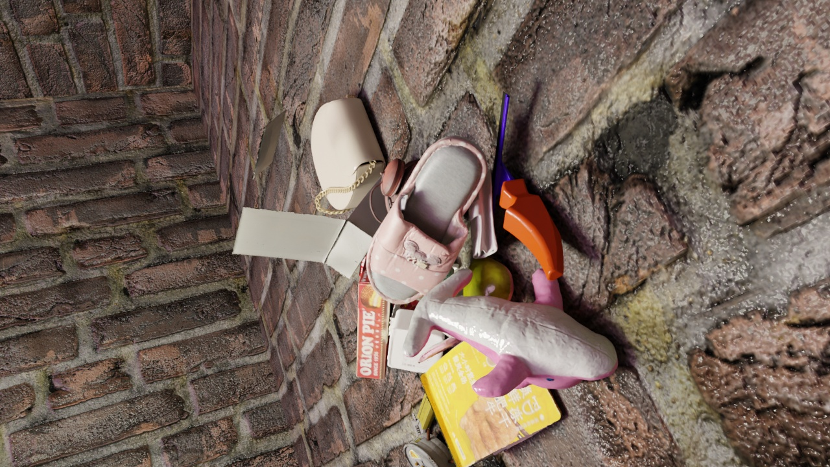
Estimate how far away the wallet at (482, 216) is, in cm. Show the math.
Edges: (486, 176), (492, 254)
Actual size ~ 10.7 cm
Apparent size = sqrt((492 - 486)**2 + (254 - 176)**2) = 78 px
Focal length ~ 600 px
Distance from the camera = focal length * actual size / apparent size = 600 * 10.7 / 78 = 82.3 cm
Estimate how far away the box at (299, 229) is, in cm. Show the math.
Edges: (242, 210), (372, 239)
Actual size ~ 22.4 cm
Apparent size = sqrt((372 - 242)**2 + (239 - 210)**2) = 133 px
Distance from the camera = focal length * actual size / apparent size = 600 * 22.4 / 133 = 101.1 cm
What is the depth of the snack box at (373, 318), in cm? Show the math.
Edges: (364, 257), (360, 377)
Actual size ~ 23.0 cm
Apparent size = sqrt((364 - 360)**2 + (377 - 257)**2) = 120 px
Distance from the camera = focal length * actual size / apparent size = 600 * 23.0 / 120 = 115.0 cm
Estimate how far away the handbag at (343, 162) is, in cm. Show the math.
Edges: (343, 98), (352, 209)
Actual size ~ 22.8 cm
Apparent size = sqrt((352 - 343)**2 + (209 - 98)**2) = 111 px
Distance from the camera = focal length * actual size / apparent size = 600 * 22.8 / 111 = 123.2 cm
